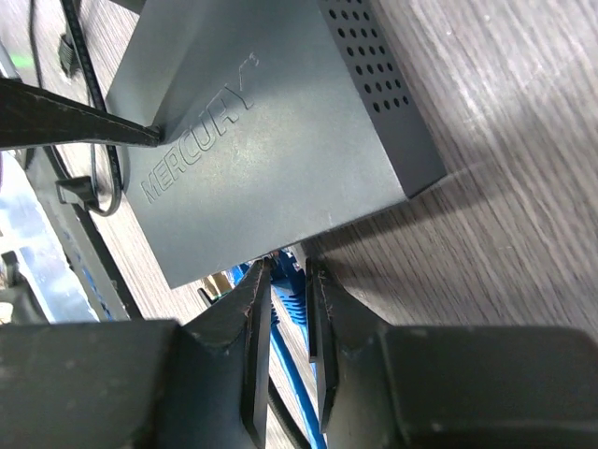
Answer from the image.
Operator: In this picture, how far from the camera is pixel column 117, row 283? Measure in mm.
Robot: approx. 367 mm
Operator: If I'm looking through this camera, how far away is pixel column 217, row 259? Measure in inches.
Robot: approx. 6.1 in
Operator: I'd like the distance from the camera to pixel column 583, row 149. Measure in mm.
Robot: approx. 80 mm
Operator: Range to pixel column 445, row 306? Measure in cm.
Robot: approx. 11.8 cm
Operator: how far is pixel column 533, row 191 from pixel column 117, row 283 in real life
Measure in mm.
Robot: approx. 375 mm
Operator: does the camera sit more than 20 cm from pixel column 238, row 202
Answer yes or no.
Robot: no
